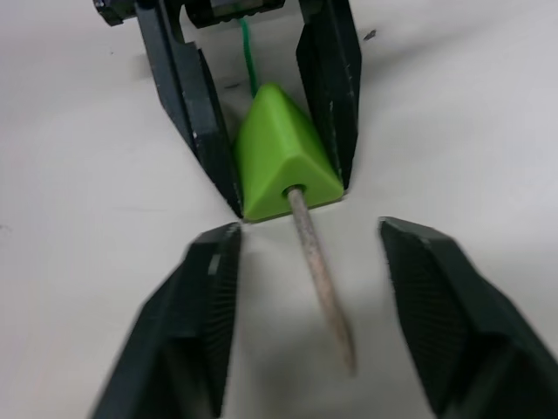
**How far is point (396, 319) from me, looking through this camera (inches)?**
3.6

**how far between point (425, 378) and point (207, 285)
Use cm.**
5.3

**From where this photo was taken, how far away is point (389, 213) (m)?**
0.106

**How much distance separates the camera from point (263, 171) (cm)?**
9.9

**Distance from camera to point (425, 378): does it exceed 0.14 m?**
Nope.

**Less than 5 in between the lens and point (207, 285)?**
Yep.

